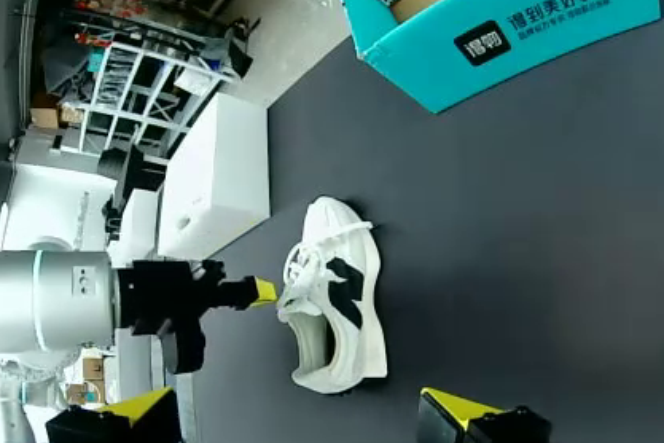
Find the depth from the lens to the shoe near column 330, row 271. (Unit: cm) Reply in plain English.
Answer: From the lens, the shoe near column 330, row 271 is about 44.2 centimetres away.
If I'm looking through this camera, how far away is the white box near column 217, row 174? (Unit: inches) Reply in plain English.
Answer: Along the camera's viewing axis, the white box near column 217, row 174 is 24.9 inches out.
